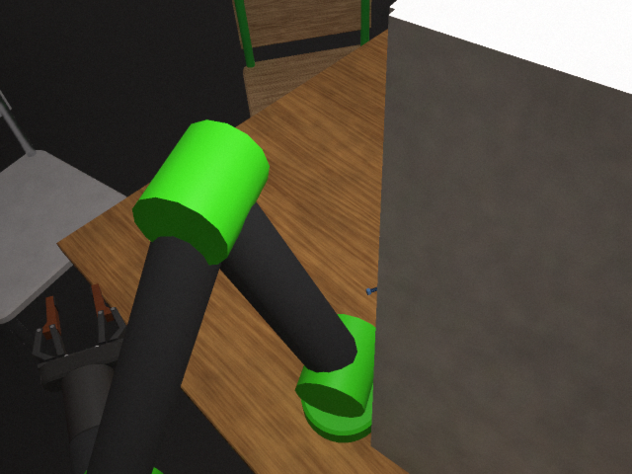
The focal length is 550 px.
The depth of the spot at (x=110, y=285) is 83.5 cm.
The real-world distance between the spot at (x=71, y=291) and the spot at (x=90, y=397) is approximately 137.5 cm.
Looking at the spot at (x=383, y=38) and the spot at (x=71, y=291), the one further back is the spot at (x=71, y=291).
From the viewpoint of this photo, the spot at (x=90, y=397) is 59.3 cm away.
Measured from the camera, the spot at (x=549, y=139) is 21.8 cm away.
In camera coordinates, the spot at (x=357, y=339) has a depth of 59.2 cm.
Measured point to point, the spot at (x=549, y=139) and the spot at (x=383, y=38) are 105.4 cm apart.
